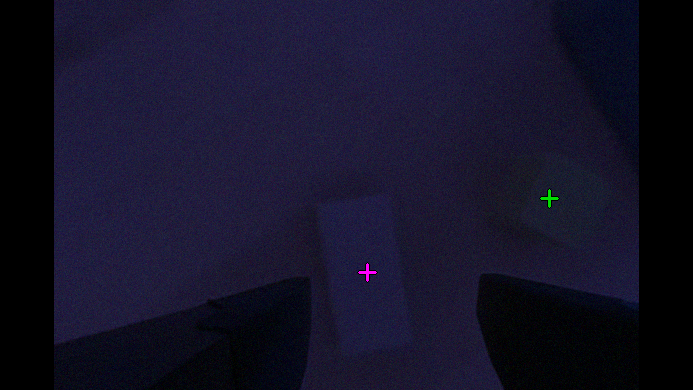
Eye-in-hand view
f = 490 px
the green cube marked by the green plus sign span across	39 mm
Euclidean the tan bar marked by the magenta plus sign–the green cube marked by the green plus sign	76 mm
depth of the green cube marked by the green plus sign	185 mm
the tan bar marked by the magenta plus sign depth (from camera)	192 mm
